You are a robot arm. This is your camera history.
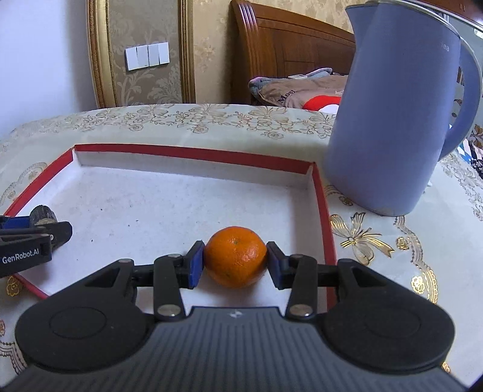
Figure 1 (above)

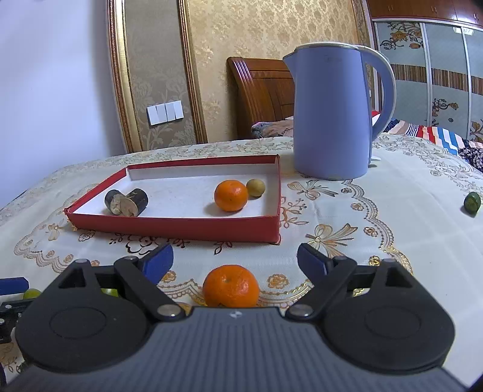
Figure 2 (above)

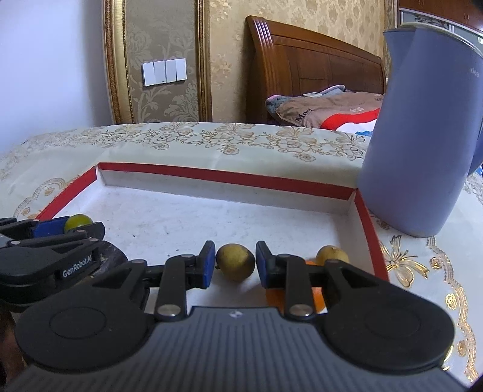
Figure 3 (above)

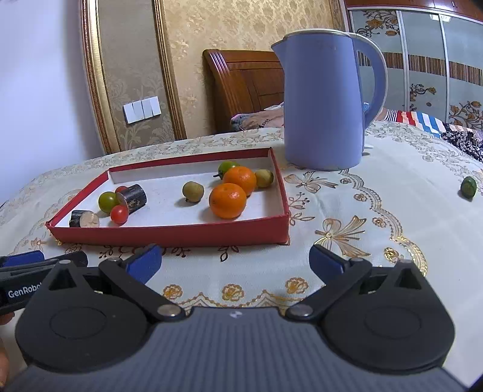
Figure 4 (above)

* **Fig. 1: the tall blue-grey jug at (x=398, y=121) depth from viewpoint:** 17.1 centimeters.
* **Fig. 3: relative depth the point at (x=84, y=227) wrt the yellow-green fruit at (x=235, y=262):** 2.8 centimeters.
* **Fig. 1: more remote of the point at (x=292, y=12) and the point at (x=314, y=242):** The point at (x=292, y=12).
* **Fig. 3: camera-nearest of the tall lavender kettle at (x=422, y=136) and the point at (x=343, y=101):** The tall lavender kettle at (x=422, y=136).
